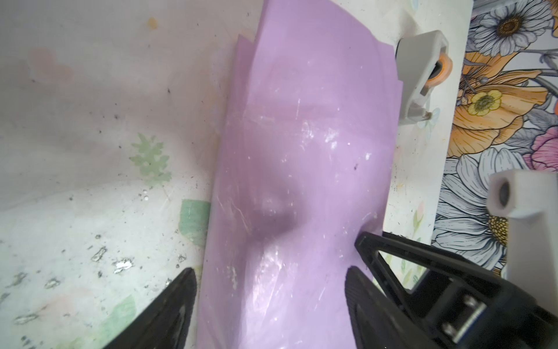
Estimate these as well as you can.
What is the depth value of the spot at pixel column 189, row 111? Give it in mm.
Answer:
146 millimeters
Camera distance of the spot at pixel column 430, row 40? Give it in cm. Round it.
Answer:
27 centimeters
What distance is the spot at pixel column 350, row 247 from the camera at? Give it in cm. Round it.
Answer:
15 centimeters
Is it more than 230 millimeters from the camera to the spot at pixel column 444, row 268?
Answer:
no
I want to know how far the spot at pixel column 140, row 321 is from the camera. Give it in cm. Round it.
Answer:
6 centimeters
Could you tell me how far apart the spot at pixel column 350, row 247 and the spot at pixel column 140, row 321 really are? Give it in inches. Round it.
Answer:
5 inches
